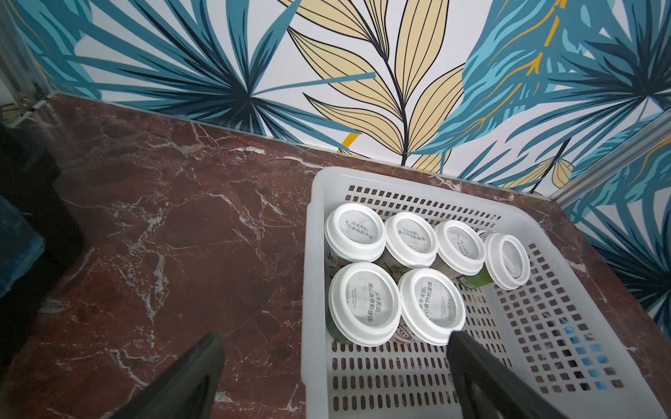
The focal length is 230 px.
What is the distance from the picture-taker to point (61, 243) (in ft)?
0.696

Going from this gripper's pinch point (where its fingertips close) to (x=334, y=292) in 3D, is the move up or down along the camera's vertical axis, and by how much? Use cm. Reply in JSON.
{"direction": "down", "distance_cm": 2.3}

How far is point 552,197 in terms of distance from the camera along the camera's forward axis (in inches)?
27.71

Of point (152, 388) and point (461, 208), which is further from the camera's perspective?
point (461, 208)

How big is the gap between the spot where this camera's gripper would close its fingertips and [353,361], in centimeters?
19.7

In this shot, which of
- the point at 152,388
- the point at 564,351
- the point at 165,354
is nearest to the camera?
the point at 152,388

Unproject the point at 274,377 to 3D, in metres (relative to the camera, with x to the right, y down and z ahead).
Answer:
(-0.060, 0.157, 0.232)

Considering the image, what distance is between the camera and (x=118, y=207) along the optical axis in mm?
283

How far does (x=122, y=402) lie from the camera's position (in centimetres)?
19.2

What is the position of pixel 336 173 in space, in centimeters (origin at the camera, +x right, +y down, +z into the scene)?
(0.2, -3.9, 27.9)

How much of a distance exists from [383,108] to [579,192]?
64.7cm

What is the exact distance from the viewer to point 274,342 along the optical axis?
250 millimetres

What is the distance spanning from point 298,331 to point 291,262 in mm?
80

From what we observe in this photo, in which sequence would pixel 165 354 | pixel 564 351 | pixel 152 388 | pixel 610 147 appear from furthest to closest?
pixel 610 147
pixel 564 351
pixel 165 354
pixel 152 388

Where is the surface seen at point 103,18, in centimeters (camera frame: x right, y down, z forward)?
(-31.8, -24.4, 32.2)

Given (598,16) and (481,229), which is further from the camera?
(598,16)

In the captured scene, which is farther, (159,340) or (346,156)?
(346,156)

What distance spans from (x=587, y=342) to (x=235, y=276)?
1.369 ft

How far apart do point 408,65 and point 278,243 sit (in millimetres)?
356

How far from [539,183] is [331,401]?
2.515ft

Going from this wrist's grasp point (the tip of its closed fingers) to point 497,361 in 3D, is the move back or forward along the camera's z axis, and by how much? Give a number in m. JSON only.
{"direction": "back", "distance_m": 0.020}

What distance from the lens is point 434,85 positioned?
1.436 feet

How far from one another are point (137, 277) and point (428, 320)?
0.977 feet

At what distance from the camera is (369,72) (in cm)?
40.8

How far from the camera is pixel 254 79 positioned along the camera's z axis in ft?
1.303

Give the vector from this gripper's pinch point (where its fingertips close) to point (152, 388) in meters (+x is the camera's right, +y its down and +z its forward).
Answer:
(-0.051, -0.004, -0.030)

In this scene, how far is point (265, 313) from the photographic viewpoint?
0.869ft
